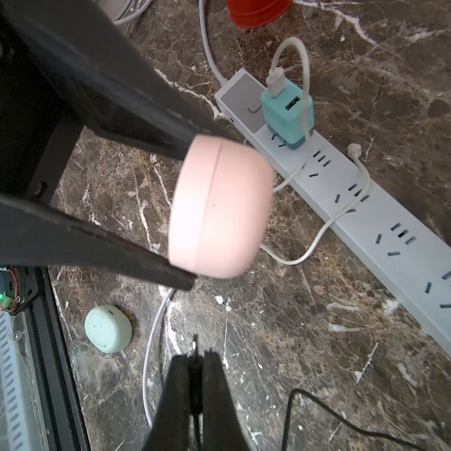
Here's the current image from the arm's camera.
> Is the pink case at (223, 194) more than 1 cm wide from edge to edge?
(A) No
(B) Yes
B
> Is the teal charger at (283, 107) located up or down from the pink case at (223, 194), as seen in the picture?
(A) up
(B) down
A
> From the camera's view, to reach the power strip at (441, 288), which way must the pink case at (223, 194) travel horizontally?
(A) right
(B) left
A
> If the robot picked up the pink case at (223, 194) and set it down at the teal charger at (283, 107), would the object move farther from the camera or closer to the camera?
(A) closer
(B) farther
B
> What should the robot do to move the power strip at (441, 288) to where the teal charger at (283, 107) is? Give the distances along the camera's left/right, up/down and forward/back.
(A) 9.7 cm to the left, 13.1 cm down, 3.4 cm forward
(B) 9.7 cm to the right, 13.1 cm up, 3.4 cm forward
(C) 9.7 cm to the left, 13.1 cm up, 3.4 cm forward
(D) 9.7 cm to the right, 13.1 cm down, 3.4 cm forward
C
